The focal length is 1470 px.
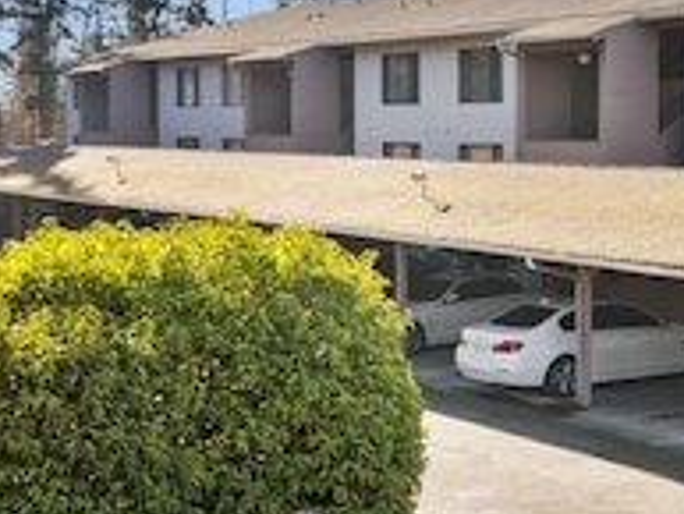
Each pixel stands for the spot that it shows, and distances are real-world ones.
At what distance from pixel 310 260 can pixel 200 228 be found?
2.40 feet

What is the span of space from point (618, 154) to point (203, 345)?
21981 millimetres

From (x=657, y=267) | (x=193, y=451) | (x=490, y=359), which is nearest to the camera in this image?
(x=193, y=451)

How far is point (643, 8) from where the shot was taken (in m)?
29.4

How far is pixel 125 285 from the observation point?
28.1ft

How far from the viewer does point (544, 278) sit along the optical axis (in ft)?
95.1

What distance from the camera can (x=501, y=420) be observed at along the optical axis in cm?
2101

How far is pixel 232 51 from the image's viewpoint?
151 ft

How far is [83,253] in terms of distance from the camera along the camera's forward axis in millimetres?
8797

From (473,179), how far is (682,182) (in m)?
5.67

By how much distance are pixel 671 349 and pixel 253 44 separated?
24.8m

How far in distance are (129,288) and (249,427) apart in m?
1.03

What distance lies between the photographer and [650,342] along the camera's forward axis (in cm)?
2366

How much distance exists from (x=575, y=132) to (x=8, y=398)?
84.7 ft

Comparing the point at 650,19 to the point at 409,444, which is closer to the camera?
the point at 409,444

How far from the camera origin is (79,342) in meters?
8.18

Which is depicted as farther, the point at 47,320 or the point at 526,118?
the point at 526,118

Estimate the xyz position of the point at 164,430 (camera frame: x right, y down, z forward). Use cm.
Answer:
(-92, 93, 818)

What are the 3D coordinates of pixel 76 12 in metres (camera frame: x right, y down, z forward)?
(-11.51, -10.92, 69.46)

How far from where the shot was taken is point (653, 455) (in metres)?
18.2

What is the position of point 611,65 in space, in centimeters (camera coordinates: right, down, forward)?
(539, -389, 2926)

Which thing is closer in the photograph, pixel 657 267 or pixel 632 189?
pixel 657 267

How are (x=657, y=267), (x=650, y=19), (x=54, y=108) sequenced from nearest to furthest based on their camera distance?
(x=657, y=267), (x=650, y=19), (x=54, y=108)
